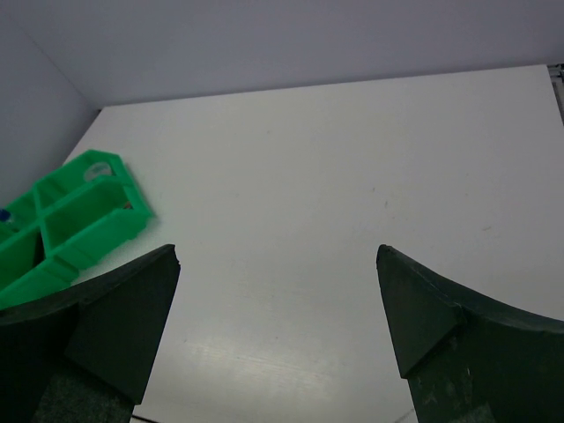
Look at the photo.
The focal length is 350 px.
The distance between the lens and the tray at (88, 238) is 24.3 inches.
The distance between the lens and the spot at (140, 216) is 25.8 inches.
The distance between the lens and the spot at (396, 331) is 4.8 inches.
